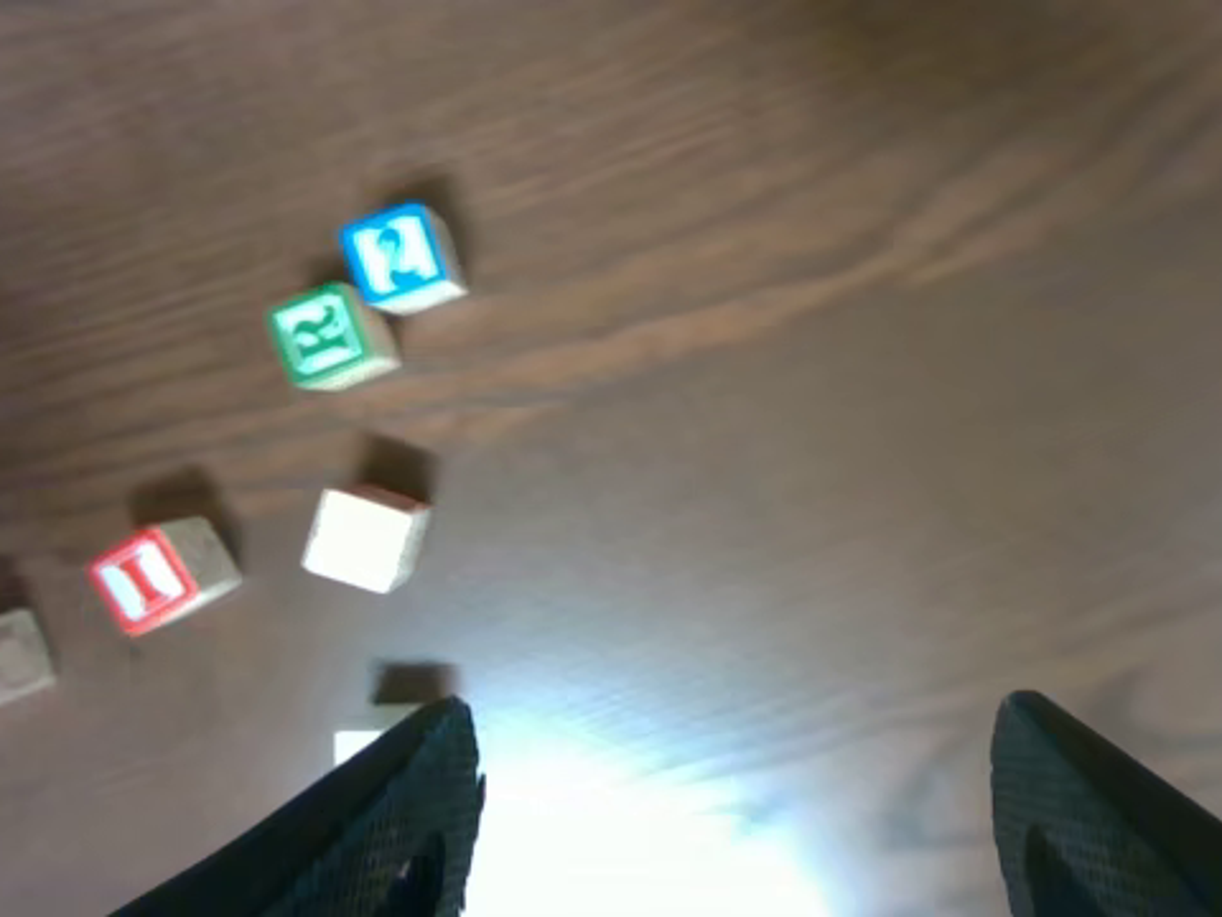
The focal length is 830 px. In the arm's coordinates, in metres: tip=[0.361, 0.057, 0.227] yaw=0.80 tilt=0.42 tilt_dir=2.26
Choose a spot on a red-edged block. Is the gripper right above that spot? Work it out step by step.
Red-edged block: pixel (146, 584)
Spot straight below the gripper: (697, 537)
Error right in the image ≈ -0.197 m
Error up in the image ≈ -0.013 m
Image right, in the arm's axes = (cos(yaw), sin(yaw)) = (cos(0.80), sin(0.80)) = (0.697, 0.717)
Image up, in the arm's axes = (-sin(yaw), cos(yaw)) = (-0.717, 0.697)
Move = error right × image right + error up × image up = -0.197 × (0.697, 0.717) + (-0.013) × (-0.717, 0.697) = (-0.128, -0.150) m
New position = tip + move = (0.361, 0.057) + (-0.128, -0.150) = (0.233, -0.093) m
Distance to move = √((-0.128)² + (-0.150)²) = 0.197 m
Lined up (within 0.02 m)? 0.197 ≥ 0.02, so no
